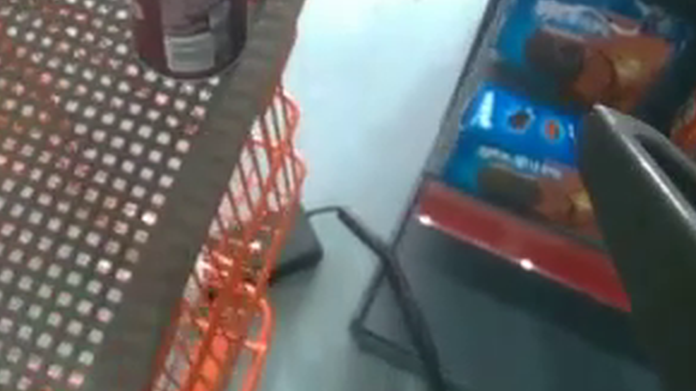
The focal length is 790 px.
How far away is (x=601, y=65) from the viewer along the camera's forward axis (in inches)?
28.35

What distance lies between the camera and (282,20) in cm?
37.1

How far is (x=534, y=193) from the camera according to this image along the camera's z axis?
2.250ft

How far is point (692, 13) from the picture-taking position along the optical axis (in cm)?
70.1

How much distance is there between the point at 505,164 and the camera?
2.209 ft

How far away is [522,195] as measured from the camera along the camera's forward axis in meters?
0.694

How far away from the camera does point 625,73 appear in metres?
0.717

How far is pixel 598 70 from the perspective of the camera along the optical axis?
72.6 centimetres

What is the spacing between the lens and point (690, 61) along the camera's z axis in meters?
0.721
